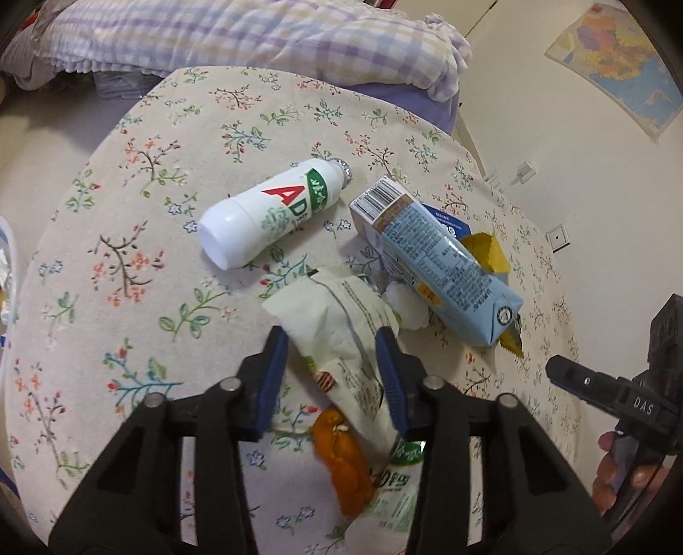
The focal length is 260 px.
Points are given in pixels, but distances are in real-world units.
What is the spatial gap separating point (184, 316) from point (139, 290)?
0.105ft

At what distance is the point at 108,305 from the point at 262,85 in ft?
0.862

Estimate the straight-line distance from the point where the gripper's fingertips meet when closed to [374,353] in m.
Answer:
0.026

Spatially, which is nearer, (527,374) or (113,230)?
(113,230)

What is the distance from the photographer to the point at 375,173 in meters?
0.239

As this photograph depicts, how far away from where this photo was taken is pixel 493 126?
116.3cm

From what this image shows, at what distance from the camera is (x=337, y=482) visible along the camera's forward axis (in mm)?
107

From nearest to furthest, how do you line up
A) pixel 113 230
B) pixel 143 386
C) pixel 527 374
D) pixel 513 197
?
pixel 143 386
pixel 113 230
pixel 527 374
pixel 513 197

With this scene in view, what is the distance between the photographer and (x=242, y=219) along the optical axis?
0.128 meters

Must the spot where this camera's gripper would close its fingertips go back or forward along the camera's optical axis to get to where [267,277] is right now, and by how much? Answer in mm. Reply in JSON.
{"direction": "forward", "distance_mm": 26}

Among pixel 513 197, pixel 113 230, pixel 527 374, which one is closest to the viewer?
pixel 113 230

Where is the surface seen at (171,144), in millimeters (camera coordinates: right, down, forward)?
(-130, -101, 167)

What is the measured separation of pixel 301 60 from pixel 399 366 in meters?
0.379

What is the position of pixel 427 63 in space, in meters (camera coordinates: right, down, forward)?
(0.131, -0.278, 0.258)

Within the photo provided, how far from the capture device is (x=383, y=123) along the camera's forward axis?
28.2cm

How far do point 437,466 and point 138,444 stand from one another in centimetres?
8.1

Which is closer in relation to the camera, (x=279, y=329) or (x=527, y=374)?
(x=279, y=329)

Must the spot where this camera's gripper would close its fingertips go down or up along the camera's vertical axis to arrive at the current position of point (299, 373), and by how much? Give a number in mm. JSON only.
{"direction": "down", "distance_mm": 24}

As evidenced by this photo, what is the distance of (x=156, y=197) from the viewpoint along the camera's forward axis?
14.5 cm

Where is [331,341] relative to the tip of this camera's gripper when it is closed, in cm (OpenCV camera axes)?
(0.0, 0.1, -0.4)

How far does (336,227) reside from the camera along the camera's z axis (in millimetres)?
194

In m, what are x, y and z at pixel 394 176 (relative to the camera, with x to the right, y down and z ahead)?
(0.064, -0.094, 0.252)

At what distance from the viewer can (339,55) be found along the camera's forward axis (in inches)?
10.43

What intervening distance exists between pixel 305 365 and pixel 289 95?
0.266 m

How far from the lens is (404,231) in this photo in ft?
0.468

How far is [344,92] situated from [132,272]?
284mm

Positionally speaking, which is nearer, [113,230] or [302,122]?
[113,230]
